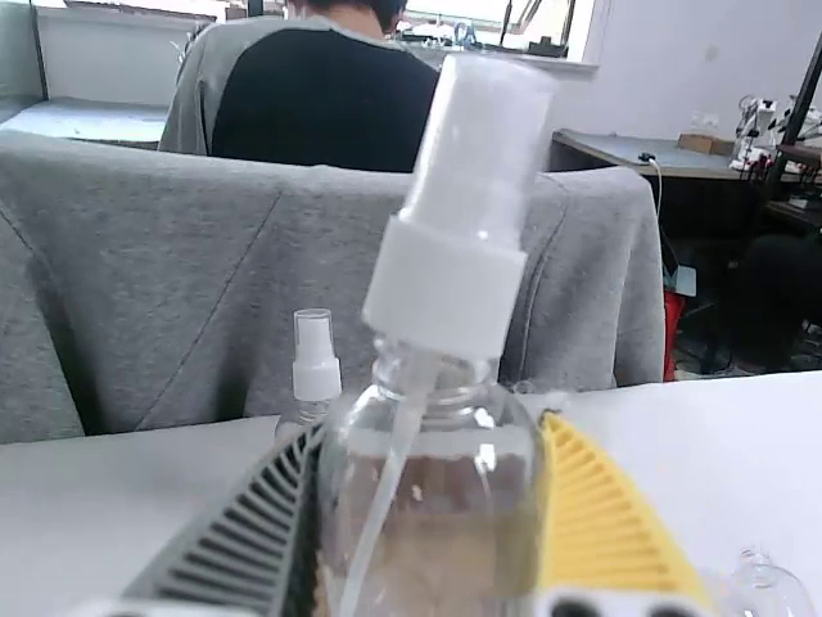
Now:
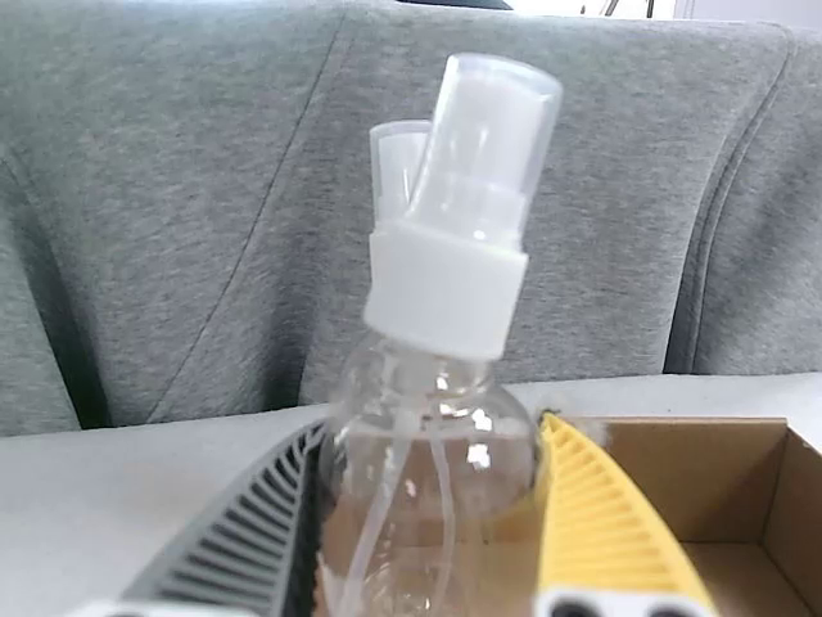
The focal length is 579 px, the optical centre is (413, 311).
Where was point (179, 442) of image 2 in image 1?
[161, 445]
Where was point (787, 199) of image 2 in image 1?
[577, 284]
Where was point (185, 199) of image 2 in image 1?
[172, 287]
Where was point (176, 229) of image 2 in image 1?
[164, 305]
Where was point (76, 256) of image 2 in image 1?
[91, 320]
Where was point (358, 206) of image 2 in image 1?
[290, 289]
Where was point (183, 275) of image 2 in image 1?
[167, 334]
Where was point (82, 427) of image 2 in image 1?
[86, 434]
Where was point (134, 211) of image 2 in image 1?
[135, 293]
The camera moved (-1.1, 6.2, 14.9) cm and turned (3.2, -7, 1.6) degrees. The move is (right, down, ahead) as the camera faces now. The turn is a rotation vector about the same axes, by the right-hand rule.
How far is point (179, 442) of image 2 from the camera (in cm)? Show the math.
Match in image 1: (161, 445)
Lens distortion: small
Without the rotation = (161, 445) rotated by (-3.2, 7, -1.6) degrees = (242, 479)
Parallax in x = 242 - 179 = 63 px
Pixels from centre = 242 - 413 = -171 px
Depth = (focal length * move right - pixels from centre * move ahead) / parallax = (579 * (-1.1) - (-171) * 14.9) / 63 = (-636.9 - (-2547.9)) / 63 = 1911 / 63 = 30.3 cm
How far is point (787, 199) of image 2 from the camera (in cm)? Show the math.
Match in image 1: (577, 284)
Lens distortion: small
Without the rotation = (577, 284) rotated by (-3.2, 7, -1.6) degrees = (656, 310)
Parallax in x = 656 - 787 = -131 px
Pixels from centre = 656 - 413 = 243 px
Depth = (focal length * move right - pixels from centre * move ahead) / parallax = (579 * (-1.1) - 243 * 14.9) / (-131) = (-636.9 - 3620.7) / (-131) = -4257.6 / (-131) = 32.5 cm
